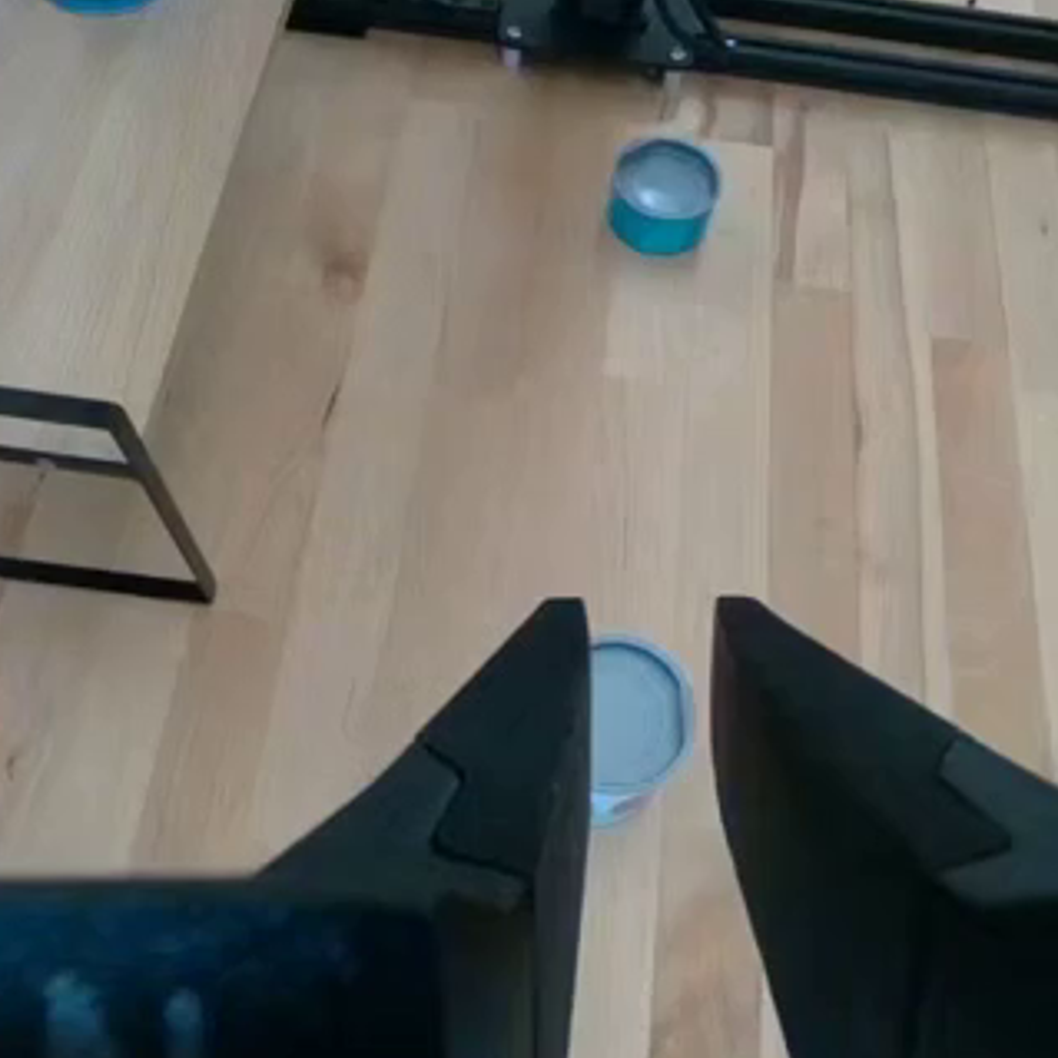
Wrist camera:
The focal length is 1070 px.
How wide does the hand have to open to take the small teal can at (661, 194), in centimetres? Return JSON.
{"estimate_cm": 6}

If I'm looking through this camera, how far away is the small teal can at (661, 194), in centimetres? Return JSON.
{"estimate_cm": 63}

